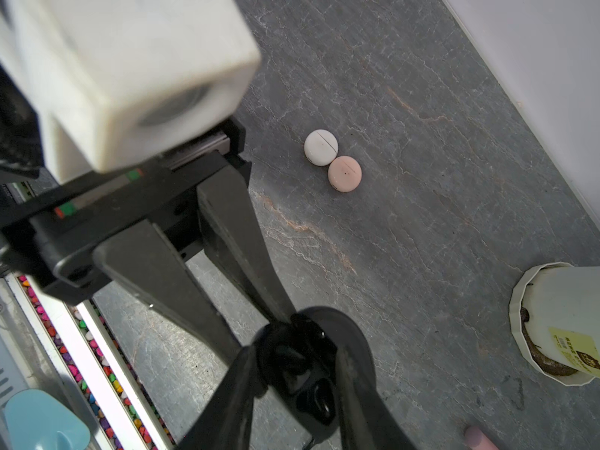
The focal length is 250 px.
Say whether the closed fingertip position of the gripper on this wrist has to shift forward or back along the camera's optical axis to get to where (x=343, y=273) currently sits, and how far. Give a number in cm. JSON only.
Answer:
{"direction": "forward", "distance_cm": 26.9}

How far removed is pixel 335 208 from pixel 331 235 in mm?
38

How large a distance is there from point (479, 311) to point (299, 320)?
0.400 meters

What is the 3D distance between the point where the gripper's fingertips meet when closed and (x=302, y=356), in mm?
13

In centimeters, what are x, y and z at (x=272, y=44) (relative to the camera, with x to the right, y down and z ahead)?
(-4.4, -26.6, 39.0)

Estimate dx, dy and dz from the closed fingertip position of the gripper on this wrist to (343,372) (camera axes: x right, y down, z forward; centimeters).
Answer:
(1.6, -0.3, -1.2)

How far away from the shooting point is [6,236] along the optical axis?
0.080 m

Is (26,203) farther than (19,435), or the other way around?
(19,435)

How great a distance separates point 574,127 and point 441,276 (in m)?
0.321

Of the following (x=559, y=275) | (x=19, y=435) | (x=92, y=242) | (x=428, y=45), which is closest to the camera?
(x=92, y=242)

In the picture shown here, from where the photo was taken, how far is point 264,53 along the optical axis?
1.268 feet

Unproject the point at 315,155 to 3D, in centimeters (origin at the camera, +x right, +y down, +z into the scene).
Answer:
(2.2, -9.5, 36.4)

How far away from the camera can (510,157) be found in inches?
17.16

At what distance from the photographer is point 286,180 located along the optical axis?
1.207 feet

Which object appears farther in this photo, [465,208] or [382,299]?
[465,208]

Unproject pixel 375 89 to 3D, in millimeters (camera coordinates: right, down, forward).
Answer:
(123, -207, 410)

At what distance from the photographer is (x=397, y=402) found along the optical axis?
357 mm

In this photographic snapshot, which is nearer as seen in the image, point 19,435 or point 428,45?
point 19,435

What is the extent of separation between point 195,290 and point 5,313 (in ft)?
1.226

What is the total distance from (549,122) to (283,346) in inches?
23.29

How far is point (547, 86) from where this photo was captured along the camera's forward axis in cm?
42.5

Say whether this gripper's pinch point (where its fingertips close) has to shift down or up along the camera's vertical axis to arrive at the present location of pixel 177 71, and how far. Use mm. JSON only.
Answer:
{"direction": "up", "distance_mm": 71}

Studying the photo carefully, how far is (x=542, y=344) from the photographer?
0.366 metres

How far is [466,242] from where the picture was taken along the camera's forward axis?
1.321 ft

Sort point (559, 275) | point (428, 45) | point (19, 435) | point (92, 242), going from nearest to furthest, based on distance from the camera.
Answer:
point (92, 242), point (19, 435), point (559, 275), point (428, 45)

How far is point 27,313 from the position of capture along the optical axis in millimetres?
299

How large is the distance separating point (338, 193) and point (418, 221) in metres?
0.131
